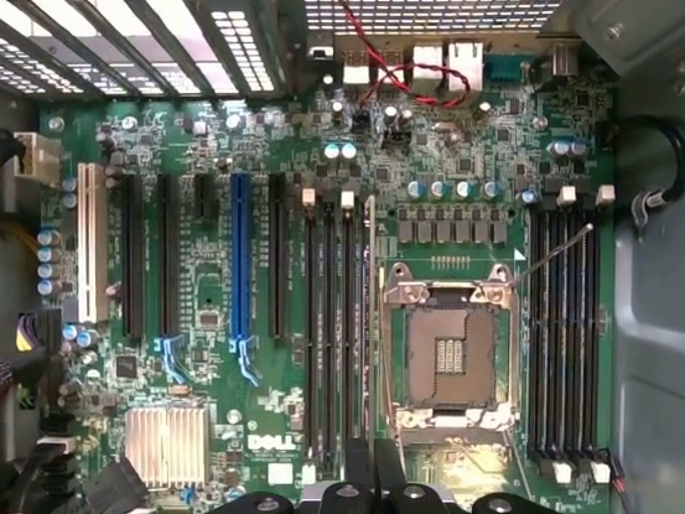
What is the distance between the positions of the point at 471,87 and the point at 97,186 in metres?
0.202

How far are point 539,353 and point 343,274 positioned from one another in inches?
4.59

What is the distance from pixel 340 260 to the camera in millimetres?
273

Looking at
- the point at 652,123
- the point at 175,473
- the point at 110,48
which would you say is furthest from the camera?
the point at 175,473

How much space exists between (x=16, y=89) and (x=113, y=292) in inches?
4.66

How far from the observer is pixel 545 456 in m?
0.261

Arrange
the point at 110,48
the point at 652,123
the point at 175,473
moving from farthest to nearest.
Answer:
1. the point at 175,473
2. the point at 652,123
3. the point at 110,48

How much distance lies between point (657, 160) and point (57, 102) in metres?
0.320

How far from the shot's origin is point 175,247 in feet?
0.892

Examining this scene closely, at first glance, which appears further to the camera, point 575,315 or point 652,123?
point 575,315

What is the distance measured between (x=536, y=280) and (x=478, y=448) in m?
0.100

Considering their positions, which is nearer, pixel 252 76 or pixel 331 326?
pixel 252 76

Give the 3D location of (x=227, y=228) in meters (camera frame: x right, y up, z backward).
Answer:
(-0.065, 0.016, -0.274)

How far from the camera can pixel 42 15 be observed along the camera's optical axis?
0.182 meters

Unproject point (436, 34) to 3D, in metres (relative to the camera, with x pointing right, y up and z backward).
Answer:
(0.045, 0.107, -0.238)

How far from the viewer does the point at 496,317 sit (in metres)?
0.272

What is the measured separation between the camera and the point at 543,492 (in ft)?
0.892

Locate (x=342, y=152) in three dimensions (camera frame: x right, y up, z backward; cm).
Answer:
(0.0, 5.6, -26.6)

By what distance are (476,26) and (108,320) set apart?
24.7 centimetres

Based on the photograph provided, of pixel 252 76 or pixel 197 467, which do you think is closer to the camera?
pixel 252 76

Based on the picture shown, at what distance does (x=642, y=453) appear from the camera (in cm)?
24.7

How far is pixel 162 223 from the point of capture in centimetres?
26.7

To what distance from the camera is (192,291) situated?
0.274 metres
